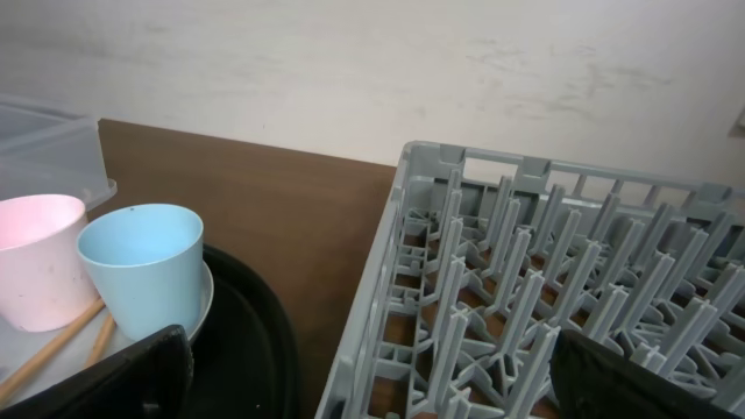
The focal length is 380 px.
If the two vertical halves of the frame changed places, would the part of the plate at (21, 345) be found to the right of the centre line?
yes
Suppose the image were accidentally flipped left-to-right. On which side of centre would the blue cup then be, left or right?
right
As the camera sees it, are both 'the gripper isn't right of the blue cup' and 'the blue cup isn't left of the gripper' true?
no
